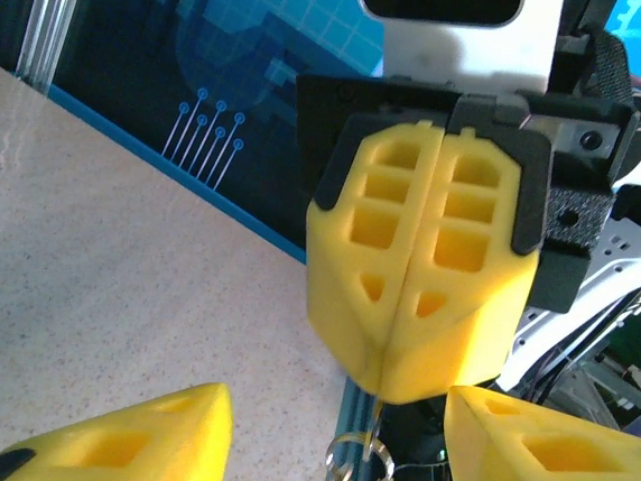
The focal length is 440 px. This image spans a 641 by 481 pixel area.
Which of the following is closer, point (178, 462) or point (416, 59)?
point (178, 462)

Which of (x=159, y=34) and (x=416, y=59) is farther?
(x=159, y=34)

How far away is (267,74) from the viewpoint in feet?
2.32

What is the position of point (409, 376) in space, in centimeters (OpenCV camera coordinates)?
(1.7, 2.6, 8.2)

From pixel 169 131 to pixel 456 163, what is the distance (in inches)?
29.75

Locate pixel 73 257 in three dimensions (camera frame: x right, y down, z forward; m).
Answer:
(-0.261, 0.018, 0.464)

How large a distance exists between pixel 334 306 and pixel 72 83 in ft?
2.88

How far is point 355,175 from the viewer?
0.10 m

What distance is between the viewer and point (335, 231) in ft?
0.31

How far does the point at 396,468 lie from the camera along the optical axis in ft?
1.49

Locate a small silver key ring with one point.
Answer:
(361, 468)

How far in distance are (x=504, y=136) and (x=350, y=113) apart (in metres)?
0.05

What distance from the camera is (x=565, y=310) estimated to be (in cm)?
14.4

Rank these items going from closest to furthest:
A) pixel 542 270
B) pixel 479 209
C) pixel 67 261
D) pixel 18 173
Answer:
pixel 479 209 → pixel 542 270 → pixel 67 261 → pixel 18 173

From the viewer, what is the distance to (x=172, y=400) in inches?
3.23

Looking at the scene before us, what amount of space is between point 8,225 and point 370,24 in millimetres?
537

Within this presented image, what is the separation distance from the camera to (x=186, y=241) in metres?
0.60

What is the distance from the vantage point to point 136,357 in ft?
1.33
